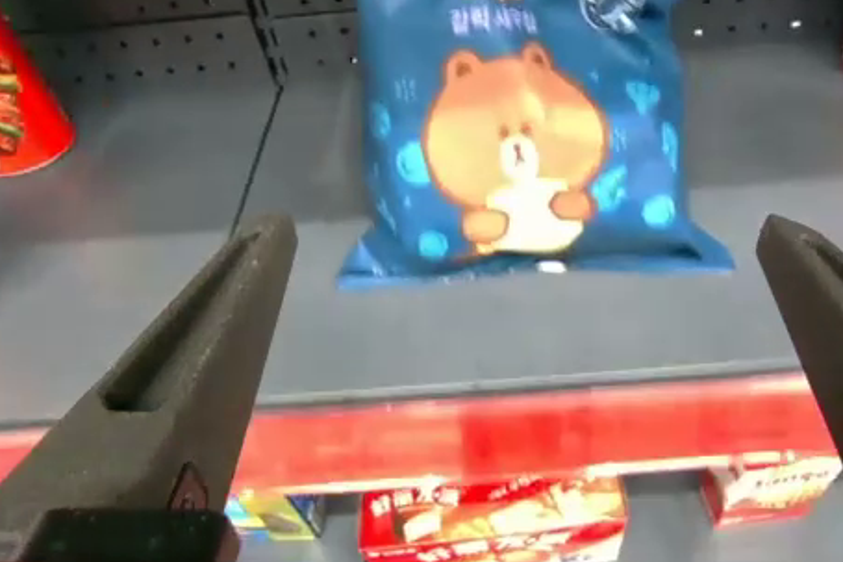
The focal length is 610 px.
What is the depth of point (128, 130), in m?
0.446
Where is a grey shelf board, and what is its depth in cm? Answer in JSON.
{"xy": [821, 149], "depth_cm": 38.6}
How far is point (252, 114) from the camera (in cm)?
45.1
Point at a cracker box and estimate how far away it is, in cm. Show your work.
Pixel: (525, 523)
Opposite edges: (360, 523), (625, 523)
Size in pixels = 625 − 360 = 265 px
True size ≈ 23.3 cm
Depth = focal length × true size ÷ size in pixels = 610 × 23.3 ÷ 265 = 53.6 cm
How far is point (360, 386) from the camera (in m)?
0.290
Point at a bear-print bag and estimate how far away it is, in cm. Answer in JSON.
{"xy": [521, 62], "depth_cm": 26.5}
